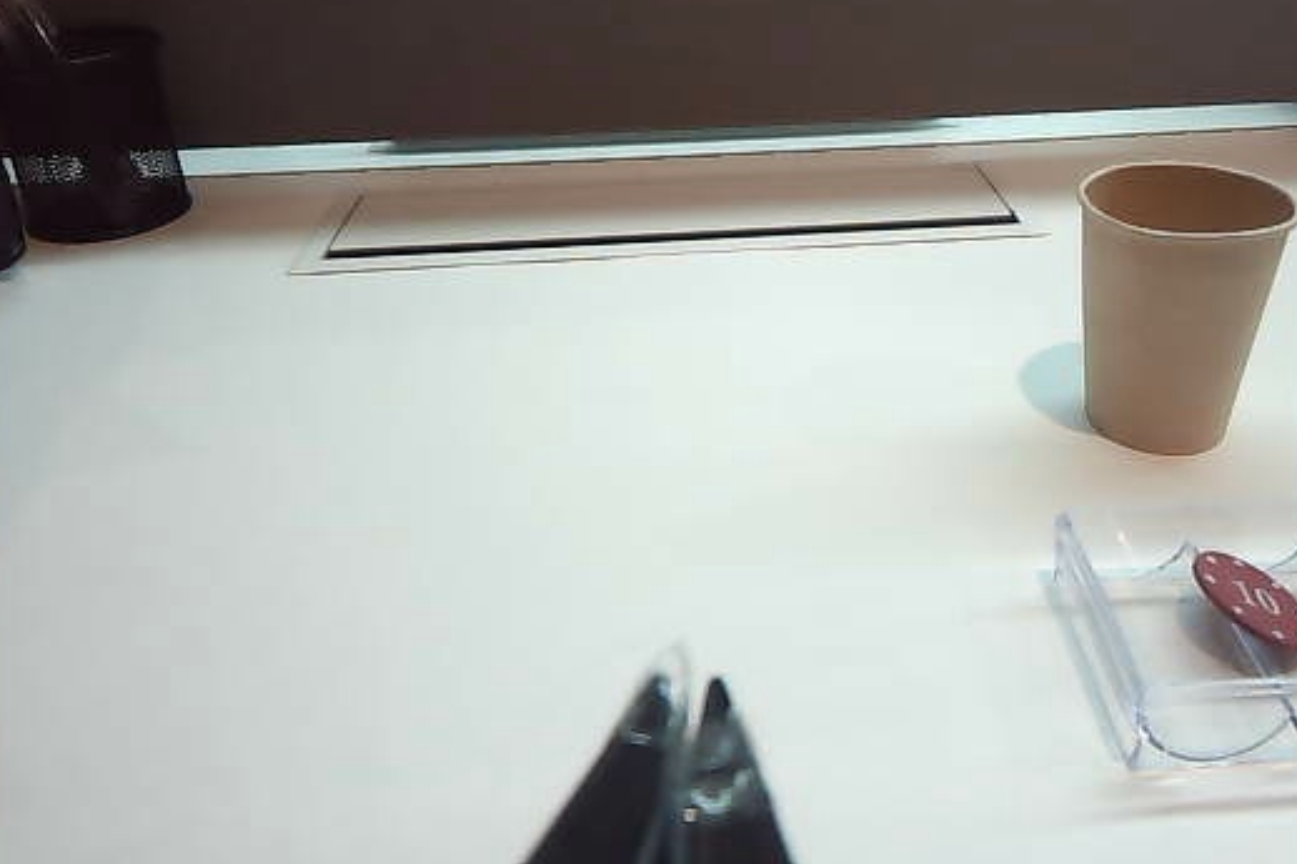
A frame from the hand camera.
Sanity check: how long is the cup near (x=1185, y=239) really? A rough figure will do. Answer in a sentence.
Answer:
The actual length of the cup near (x=1185, y=239) is close to 0.11 m.
Give an estimate of the distance between the tray near (x=1190, y=692) and the cup near (x=1185, y=239). A rough figure will do. Answer in a sentence.
Answer:
The tray near (x=1190, y=692) and the cup near (x=1185, y=239) sit about 0.14 m from each other.
Tell me the distance from the viewpoint to the cup near (x=1185, y=239). A rough figure will do. Answer in a sentence.
Answer:
Along the camera's viewing axis, the cup near (x=1185, y=239) is 0.38 m out.
